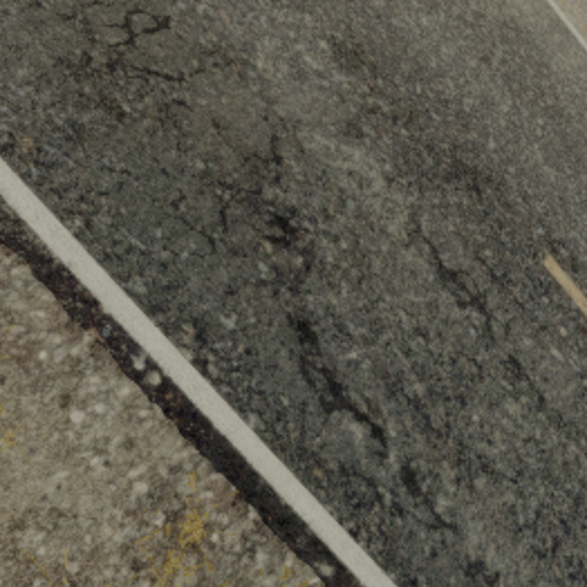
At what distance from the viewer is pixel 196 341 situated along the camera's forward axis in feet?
18.9

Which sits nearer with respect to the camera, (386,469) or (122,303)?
(122,303)

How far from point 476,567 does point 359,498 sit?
126 cm

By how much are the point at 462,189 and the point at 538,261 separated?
1188 millimetres

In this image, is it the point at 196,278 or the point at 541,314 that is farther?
the point at 541,314

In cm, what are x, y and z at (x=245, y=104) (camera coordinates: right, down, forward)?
(-41, -171, 633)

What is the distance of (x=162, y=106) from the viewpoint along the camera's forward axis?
19.7ft

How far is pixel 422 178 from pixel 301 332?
83.1 inches

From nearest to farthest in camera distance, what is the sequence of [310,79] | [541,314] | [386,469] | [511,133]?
[386,469], [310,79], [541,314], [511,133]

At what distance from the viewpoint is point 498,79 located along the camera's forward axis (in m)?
8.01

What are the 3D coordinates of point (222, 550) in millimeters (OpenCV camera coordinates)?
(-443, 1757, 5689)

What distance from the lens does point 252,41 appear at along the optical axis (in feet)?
21.3

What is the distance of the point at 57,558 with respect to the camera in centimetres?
524

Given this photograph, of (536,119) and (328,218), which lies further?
(536,119)

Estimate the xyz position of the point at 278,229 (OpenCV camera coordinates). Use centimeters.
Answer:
(-10, -58, 623)

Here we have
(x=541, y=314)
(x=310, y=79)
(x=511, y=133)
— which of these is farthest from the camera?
(x=511, y=133)

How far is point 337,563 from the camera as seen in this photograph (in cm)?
592

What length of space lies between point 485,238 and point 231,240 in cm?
276

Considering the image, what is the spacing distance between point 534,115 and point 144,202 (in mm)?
4903

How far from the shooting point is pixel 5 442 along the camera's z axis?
5.15 metres

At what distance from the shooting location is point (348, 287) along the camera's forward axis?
6.40 m

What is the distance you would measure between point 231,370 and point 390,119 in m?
2.98

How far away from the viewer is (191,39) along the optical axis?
623 centimetres
